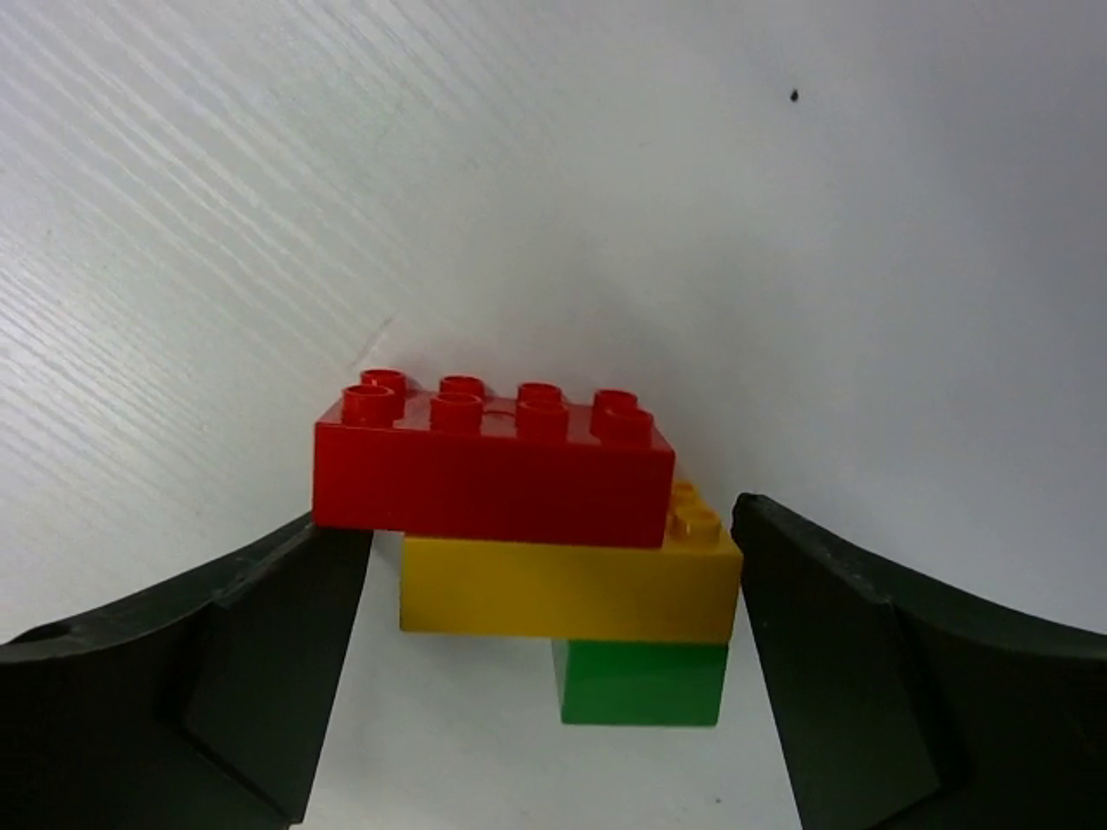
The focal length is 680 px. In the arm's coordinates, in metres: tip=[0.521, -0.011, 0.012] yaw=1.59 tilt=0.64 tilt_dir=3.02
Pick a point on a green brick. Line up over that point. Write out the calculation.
Green brick: at (613, 683)
Where the gripper would land: (547, 507)
Gap right in the picture ≈ 0.010 m
Gap up in the picture ≈ -0.024 m
Picture right, in the arm's axes = (cos(yaw), sin(yaw)) = (cos(1.59), sin(1.59)) = (-0.019, 1.000)
Picture up, in the arm's axes = (-sin(yaw), cos(yaw)) = (-1.000, -0.019)
Move = gap right · picture right + gap up · picture up = 0.010 · (-0.019, 1.000) + (-0.024) · (-1.000, -0.019) = (0.024, 0.010) m
Goal = tip + move = (0.521, -0.011) + (0.024, 0.010) = (0.545, -0.001) m
Distance to move = √(0.024² + 0.010²) = 0.026 m
Lined up to begin with (within 0.02 m)? 0.026 ≥ 0.02, so no
